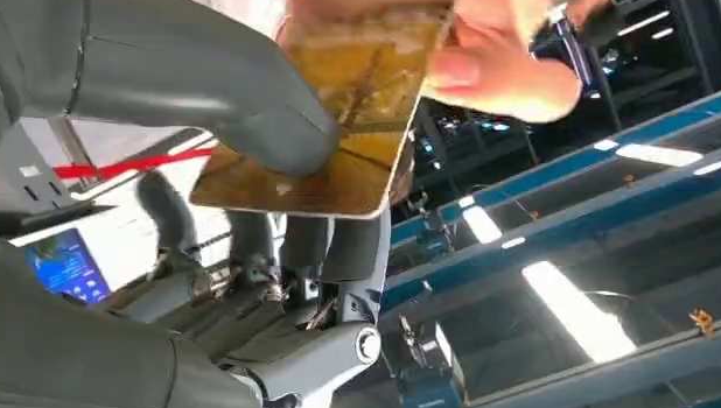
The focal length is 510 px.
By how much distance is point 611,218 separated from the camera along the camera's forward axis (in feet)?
12.12

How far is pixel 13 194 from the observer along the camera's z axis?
1.25 meters

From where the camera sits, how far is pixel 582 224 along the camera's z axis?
370.7 centimetres

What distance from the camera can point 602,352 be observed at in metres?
2.40

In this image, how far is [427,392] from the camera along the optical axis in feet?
7.05

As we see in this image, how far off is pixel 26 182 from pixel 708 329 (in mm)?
2594

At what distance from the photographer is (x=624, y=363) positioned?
2229mm

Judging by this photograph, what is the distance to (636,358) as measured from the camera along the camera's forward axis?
2224 mm

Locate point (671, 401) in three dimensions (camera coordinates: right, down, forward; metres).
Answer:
(1.314, 0.839, 2.148)

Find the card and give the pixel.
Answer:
(369, 141)

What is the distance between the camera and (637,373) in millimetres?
2227

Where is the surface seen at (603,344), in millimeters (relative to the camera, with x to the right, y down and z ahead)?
(1165, 678, 2444)
